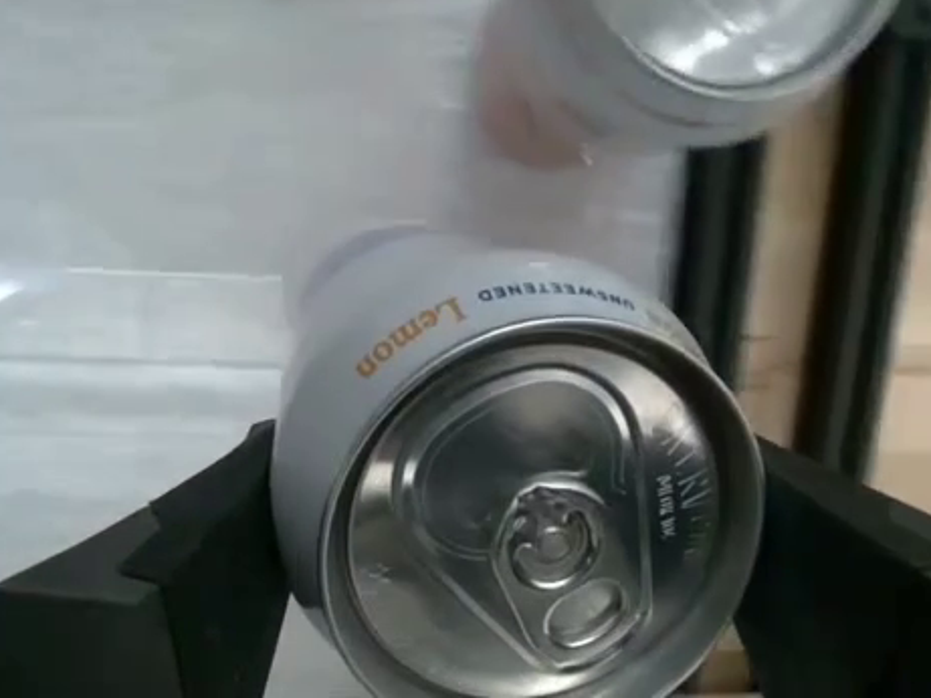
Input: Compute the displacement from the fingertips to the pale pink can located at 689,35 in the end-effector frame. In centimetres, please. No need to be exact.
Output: Head 4 cm to the right, 7 cm up and 4 cm forward.
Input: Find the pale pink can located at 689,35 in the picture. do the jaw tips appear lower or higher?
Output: In the picture, the jaw tips appear lower than the pale pink can located at 689,35.
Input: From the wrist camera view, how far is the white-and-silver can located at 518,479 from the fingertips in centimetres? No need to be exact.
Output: I'd put it at 3 cm.
